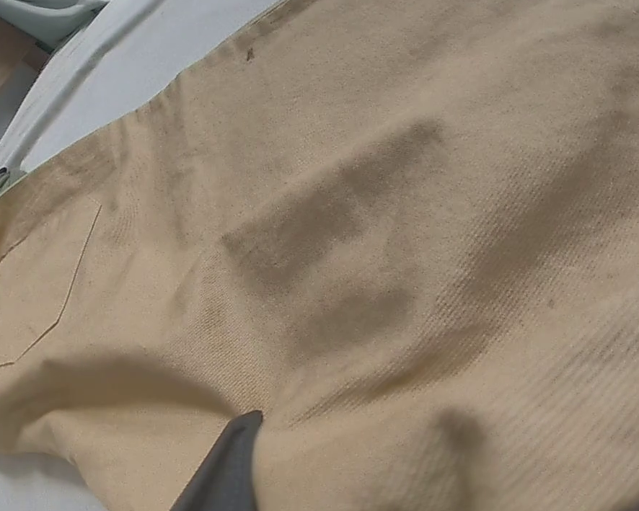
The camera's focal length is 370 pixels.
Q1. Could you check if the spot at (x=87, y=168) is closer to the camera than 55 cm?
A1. Yes

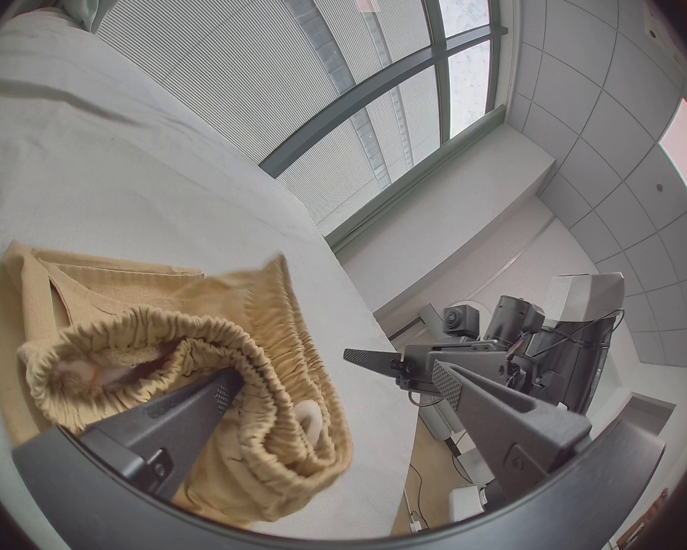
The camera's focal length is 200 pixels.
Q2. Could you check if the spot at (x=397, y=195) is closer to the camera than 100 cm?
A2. No

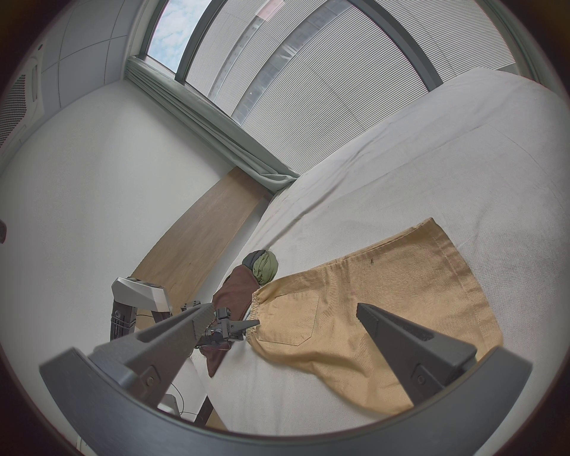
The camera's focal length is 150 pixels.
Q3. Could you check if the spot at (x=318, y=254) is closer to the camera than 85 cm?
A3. Yes

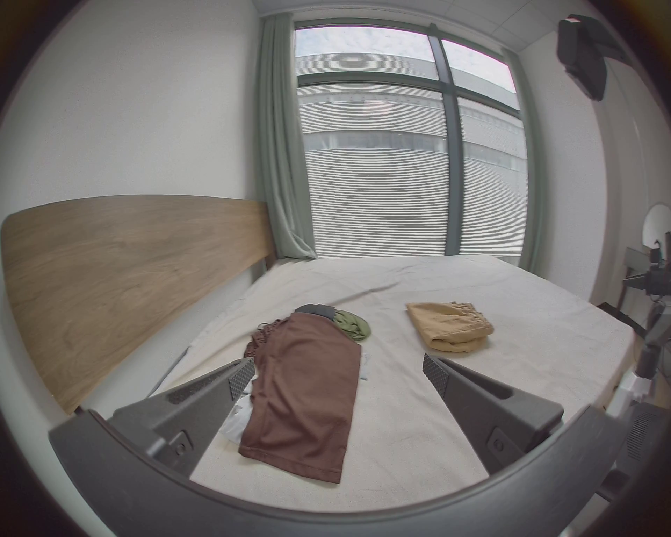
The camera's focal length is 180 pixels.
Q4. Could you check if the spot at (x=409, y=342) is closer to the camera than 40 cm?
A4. No

